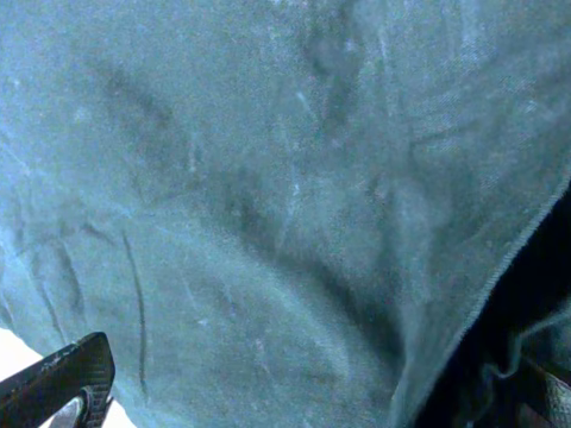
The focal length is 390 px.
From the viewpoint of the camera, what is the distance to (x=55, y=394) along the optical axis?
0.075 metres

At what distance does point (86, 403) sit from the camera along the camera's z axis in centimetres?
8.6

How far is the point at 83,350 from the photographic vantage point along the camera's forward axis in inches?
3.33

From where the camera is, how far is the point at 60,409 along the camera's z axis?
78 millimetres

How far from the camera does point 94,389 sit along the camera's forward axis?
3.49 inches

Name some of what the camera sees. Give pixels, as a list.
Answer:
- dark cloth [283,178]

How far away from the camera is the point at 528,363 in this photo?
0.074m
